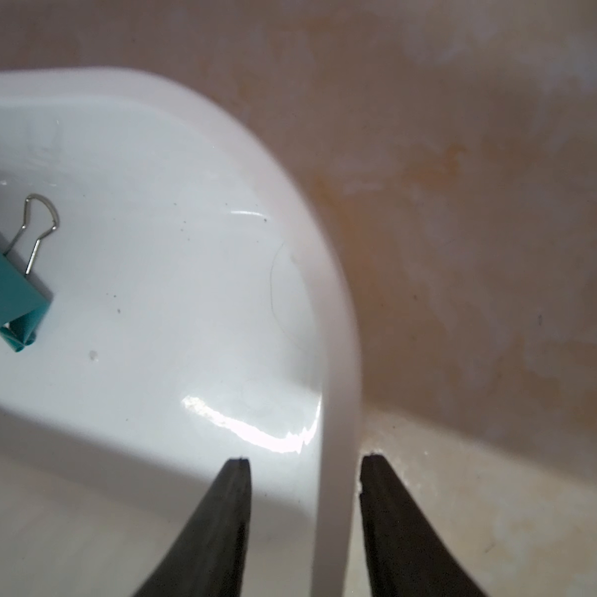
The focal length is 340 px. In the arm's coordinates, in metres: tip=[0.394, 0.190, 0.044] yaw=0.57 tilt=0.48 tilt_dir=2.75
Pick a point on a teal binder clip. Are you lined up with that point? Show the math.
Teal binder clip: pixel (1, 295)
Spot straight below the gripper: (323, 433)
Offset right in the picture: about -0.142 m
Offset up in the picture: about 0.046 m
Picture right, in the arm's axes = (cos(yaw), sin(yaw)) = (cos(0.57), sin(0.57)) = (0.842, 0.540)
Picture up, in the arm's axes = (-sin(yaw), cos(yaw)) = (-0.540, 0.842)
Move = offset right * picture right + offset up * picture up = -0.142 * (0.842, 0.540) + 0.046 * (-0.540, 0.842) = (-0.144, -0.038) m
New position = tip + move = (0.394, 0.190) + (-0.144, -0.038) = (0.250, 0.152) m
Length of the move = sqrt((-0.144)^2 + (-0.038)^2) = 0.149 m
Lined up (within 0.02 m)? 0.149 >= 0.02, so no
